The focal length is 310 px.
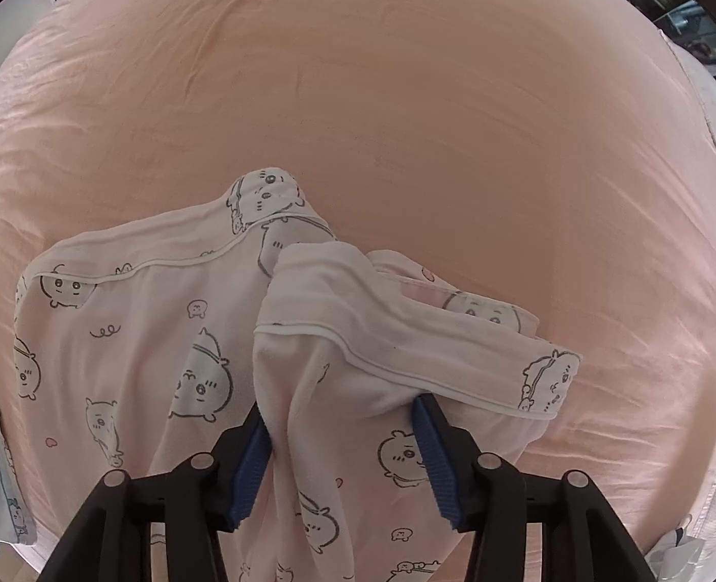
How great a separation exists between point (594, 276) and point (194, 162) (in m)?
0.264

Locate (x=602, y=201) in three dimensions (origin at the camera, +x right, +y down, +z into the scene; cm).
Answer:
(15.8, -6.2, 15.5)

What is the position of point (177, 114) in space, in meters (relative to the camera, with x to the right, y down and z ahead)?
(-0.133, -0.137, 0.184)

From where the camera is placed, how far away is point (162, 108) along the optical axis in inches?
7.31

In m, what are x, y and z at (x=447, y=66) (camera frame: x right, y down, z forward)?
(0.060, -0.152, 0.168)

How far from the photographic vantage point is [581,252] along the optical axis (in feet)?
0.513

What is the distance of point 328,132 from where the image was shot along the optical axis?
173 mm

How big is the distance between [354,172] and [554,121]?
5.56 inches

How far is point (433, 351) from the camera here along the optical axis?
0.117 metres

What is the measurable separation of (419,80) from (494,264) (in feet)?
0.414

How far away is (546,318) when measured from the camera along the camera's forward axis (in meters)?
0.158

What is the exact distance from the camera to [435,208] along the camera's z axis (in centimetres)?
16.5

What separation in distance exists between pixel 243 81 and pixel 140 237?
133 millimetres

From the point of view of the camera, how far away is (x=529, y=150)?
16.1 centimetres

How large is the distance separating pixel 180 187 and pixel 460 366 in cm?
19.3

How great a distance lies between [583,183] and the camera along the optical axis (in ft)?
0.514

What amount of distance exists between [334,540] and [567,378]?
0.395 ft

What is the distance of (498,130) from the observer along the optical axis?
16.3 cm
